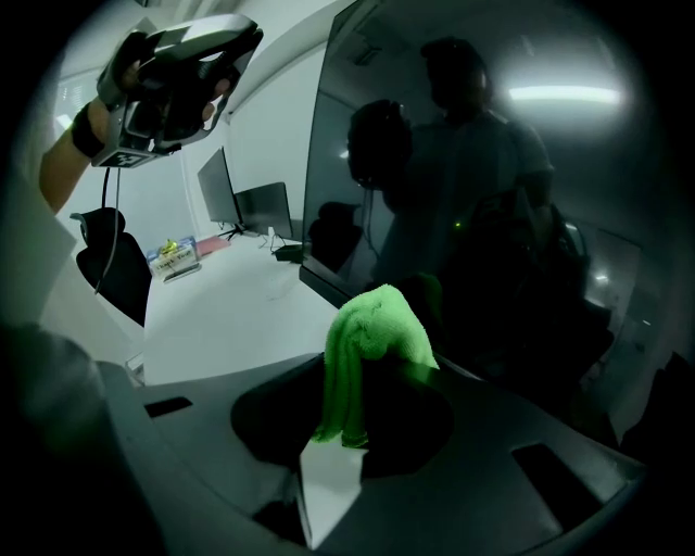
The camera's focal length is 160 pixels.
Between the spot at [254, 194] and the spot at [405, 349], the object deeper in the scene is the spot at [254, 194].
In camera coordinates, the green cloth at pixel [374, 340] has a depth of 3.5 inches.
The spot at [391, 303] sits 3.7 inches from the camera.
